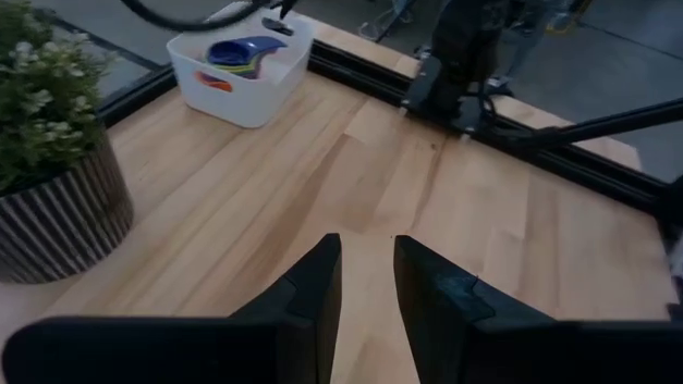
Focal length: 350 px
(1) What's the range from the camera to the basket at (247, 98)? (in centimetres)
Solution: The basket at (247, 98) sits about 44.4 cm away.
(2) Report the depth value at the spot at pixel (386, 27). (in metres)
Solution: Around 2.653 m.
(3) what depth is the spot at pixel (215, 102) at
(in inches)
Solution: That's 18.4 in.
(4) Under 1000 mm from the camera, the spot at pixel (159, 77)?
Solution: yes
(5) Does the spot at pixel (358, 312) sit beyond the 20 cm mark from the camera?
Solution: yes
